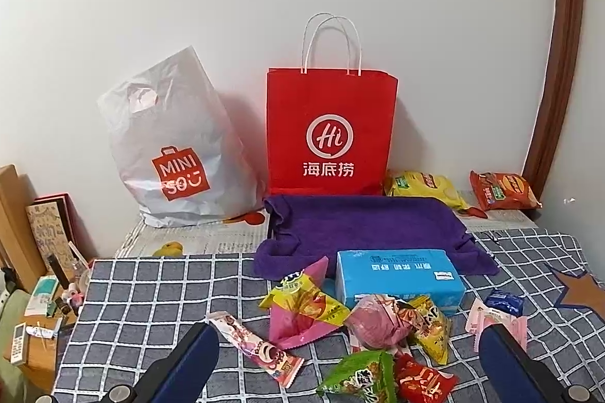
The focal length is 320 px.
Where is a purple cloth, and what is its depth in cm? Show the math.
Location: (307, 228)
Edge pixels: (270, 237), (467, 232)
Span in the image = sqrt((467 - 270)^2 + (237 - 232)^2) = 197 px
Actual span ≈ 33.7 cm
Depth = focal length * actual span / span in the image = 320 * 33.7 / 197 = 54.7 cm
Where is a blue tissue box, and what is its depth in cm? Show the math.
Location: (404, 274)
Edge pixels: (336, 275), (463, 283)
Span in the image = sqrt((463 - 336)^2 + (283 - 275)^2) = 127 px
Actual span ≈ 16.2 cm
Depth = focal length * actual span / span in the image = 320 * 16.2 / 127 = 40.8 cm
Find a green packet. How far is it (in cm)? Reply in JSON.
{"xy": [364, 374], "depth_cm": 27.1}
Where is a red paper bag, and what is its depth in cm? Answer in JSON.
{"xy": [327, 119], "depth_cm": 53.2}
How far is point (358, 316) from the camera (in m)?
0.299
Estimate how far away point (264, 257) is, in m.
0.429
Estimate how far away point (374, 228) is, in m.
0.577
